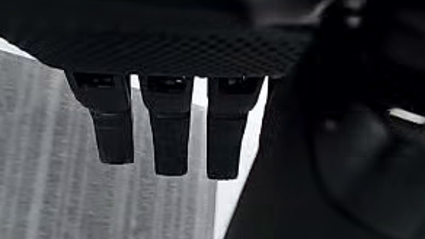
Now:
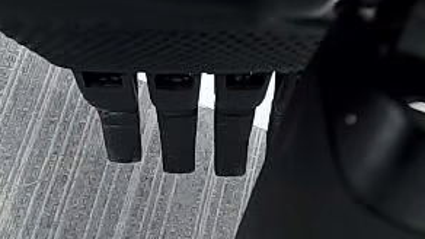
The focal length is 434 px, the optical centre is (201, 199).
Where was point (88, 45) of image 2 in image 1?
on the gripper
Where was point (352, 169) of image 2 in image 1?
on the gripper
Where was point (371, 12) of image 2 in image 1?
on the gripper
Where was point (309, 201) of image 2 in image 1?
on the gripper
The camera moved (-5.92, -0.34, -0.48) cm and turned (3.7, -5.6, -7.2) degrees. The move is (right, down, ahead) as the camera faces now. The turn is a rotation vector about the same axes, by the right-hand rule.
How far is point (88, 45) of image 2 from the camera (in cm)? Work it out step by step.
Match in image 1: it moves with the camera, so can't triangulate
Estimated depth: about 7.7 cm
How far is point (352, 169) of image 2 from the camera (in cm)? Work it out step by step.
Match in image 1: it moves with the camera, so can't triangulate
Estimated depth: about 4.8 cm
